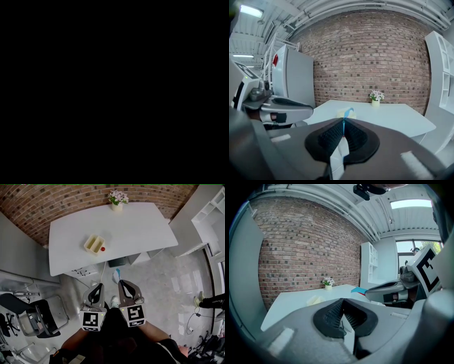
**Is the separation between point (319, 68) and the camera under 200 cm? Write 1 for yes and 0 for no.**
1

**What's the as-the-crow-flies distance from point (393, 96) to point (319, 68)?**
128.3 cm.

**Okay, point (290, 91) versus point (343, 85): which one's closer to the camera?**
Point (290, 91).

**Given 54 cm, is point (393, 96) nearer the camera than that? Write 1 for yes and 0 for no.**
0

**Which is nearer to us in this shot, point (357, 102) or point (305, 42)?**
Point (357, 102).

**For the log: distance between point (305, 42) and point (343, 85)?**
135.2 cm.

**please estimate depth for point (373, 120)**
44.2 cm.

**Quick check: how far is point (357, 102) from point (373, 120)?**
42.5 cm.

